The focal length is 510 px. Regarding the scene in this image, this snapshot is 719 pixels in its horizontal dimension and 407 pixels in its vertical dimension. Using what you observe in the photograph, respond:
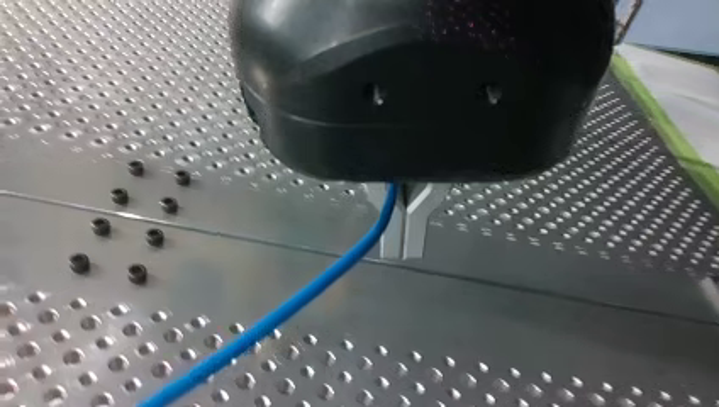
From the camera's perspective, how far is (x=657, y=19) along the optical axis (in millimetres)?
1050

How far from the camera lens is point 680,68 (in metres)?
0.918

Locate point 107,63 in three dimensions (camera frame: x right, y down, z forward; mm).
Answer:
(-221, -134, 444)

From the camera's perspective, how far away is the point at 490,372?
297mm

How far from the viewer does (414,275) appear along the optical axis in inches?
13.44

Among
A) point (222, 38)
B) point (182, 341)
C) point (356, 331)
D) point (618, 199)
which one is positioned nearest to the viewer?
point (182, 341)

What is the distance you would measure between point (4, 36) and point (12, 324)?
311 millimetres

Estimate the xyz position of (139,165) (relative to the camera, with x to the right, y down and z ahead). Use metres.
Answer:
(-0.152, -0.037, 0.349)

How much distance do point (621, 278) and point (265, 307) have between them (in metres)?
0.273

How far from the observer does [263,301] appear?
295 millimetres

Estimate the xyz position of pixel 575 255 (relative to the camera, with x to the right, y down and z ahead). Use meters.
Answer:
(0.165, 0.028, 0.404)

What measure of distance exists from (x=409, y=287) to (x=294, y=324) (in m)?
0.083

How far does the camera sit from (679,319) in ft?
1.235

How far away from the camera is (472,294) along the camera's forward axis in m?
0.342

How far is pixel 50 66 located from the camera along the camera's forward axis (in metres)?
0.419

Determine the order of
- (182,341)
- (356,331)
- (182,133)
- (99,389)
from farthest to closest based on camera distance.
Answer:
(182,133)
(356,331)
(182,341)
(99,389)

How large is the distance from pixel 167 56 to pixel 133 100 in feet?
0.279

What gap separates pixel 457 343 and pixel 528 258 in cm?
11.4

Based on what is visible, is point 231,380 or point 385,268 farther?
point 385,268

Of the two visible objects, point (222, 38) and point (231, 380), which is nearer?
point (231, 380)

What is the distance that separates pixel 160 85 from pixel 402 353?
0.309 metres

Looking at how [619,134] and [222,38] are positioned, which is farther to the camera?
[619,134]

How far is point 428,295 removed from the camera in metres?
0.331
